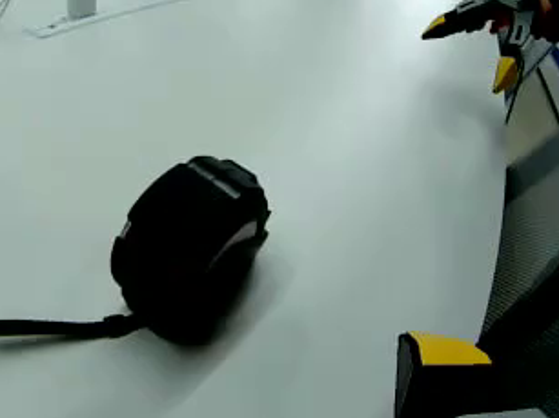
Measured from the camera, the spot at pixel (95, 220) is 24.4 centimeters away.
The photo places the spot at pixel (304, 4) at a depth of 72.7 centimeters.
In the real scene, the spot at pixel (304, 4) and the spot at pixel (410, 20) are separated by 30.8 centimeters, point to point.
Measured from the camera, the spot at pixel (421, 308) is 26.8 centimeters away.
